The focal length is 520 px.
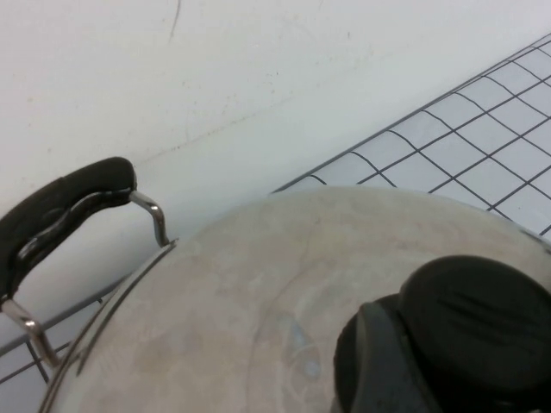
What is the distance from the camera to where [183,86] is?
322 mm

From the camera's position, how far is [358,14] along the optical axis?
393 millimetres

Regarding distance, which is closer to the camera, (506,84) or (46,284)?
(46,284)

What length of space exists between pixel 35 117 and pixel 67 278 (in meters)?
0.135

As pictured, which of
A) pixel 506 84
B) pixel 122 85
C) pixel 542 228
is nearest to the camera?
pixel 122 85

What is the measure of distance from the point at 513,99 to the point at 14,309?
24.12 inches

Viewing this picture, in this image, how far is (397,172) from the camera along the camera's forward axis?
56.2 centimetres

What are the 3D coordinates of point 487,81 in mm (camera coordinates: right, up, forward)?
(280, 166, 699)

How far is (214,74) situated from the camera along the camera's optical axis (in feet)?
1.094

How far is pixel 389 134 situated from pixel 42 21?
0.431 metres

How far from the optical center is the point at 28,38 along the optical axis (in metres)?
0.246

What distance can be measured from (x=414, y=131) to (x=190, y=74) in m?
0.361

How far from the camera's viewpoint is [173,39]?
0.980ft

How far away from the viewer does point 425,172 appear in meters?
0.562

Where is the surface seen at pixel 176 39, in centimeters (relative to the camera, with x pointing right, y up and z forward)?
(-5.7, 9.6, 30.0)

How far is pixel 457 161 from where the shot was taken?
0.578 meters

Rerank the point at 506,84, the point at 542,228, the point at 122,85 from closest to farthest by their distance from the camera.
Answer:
the point at 122,85 → the point at 542,228 → the point at 506,84

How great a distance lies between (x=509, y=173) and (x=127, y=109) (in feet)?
1.399

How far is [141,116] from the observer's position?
1.041 feet

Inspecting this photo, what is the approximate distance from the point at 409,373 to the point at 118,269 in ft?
1.133

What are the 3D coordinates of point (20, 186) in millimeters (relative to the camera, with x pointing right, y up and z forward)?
(-146, 11, 300)
